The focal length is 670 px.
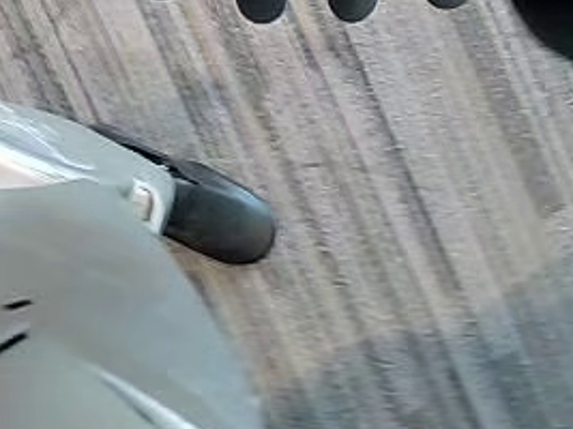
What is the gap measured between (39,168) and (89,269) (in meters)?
0.121

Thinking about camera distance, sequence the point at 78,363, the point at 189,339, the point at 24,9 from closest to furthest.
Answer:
the point at 78,363, the point at 189,339, the point at 24,9

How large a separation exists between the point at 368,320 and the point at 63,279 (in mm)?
432

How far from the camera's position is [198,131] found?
555 mm

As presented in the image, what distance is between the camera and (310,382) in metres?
0.559

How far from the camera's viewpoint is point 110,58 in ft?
1.800

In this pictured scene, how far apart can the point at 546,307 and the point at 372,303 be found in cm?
14.9

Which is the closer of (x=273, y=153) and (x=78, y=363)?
(x=78, y=363)

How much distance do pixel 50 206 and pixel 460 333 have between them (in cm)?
43.1

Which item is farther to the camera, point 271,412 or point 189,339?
point 271,412

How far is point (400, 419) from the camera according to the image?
0.560 m

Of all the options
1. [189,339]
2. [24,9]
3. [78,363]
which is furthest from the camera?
[24,9]

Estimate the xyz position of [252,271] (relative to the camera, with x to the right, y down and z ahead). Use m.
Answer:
(-0.027, 0.045, 0.558)

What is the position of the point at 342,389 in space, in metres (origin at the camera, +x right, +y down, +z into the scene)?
(0.047, 0.141, 0.560)

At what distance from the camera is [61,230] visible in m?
0.183

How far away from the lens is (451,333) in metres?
0.560

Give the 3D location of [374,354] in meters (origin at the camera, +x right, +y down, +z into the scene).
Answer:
(0.073, 0.115, 0.560)

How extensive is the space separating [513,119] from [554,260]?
0.415 ft

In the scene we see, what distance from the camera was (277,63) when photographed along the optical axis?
21.88 inches

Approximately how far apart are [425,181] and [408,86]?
0.270ft

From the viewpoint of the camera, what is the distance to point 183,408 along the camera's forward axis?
12.3 cm

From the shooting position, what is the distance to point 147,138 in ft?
1.817

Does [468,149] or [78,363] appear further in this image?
[468,149]
